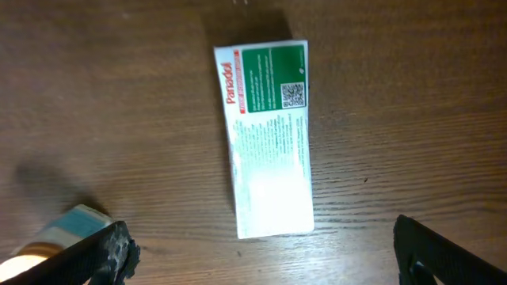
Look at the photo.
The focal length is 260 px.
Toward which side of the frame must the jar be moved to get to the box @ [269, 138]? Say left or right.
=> Right
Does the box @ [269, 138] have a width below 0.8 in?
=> No
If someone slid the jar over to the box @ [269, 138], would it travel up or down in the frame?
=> Up
